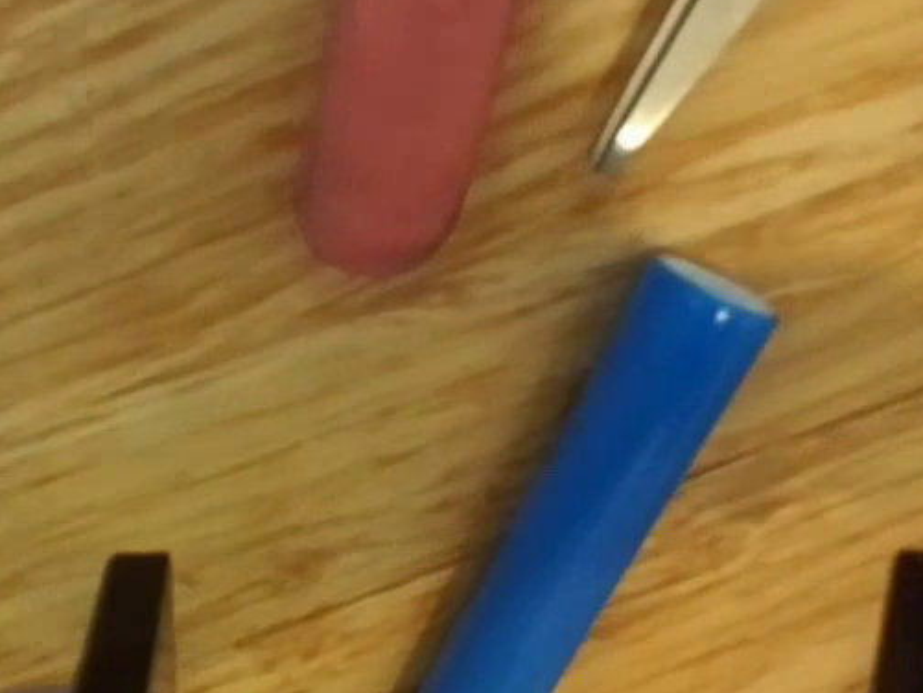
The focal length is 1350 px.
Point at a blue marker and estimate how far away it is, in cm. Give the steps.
Pixel: (684, 345)
Edge pixels: (503, 546), (602, 605)
Size in the image = √((602 − 503)² + (605 − 546)²) = 115 px
Real size ≈ 1.6 cm
Distance = focal length × real size / size in the image = 1350 × 1.6 / 115 = 18.8 cm
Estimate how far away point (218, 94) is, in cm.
17.8
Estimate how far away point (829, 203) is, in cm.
18.2
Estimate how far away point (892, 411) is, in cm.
19.3
